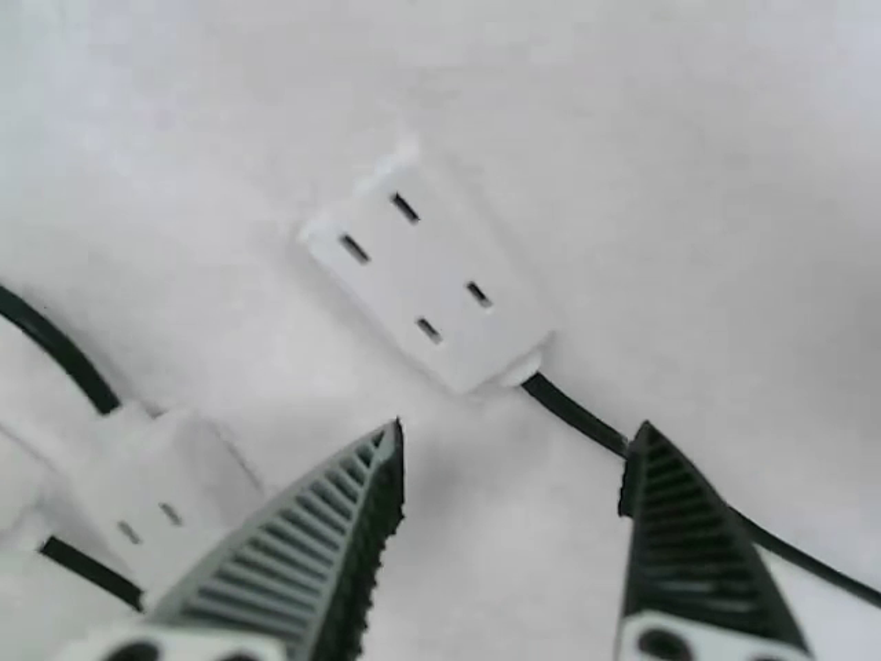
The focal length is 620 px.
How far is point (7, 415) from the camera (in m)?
0.156
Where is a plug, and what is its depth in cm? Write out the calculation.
Pixel: (470, 299)
Edge pixels: (357, 187), (527, 375)
Span in pixels = √((527 − 357)² + (375 − 187)²) = 253 px
Physical span ≈ 6.0 cm
Distance from the camera = focal length × physical span ÷ span in pixels = 620 × 6.0 ÷ 253 = 14.7 cm
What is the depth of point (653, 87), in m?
0.129
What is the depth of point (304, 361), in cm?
15.6
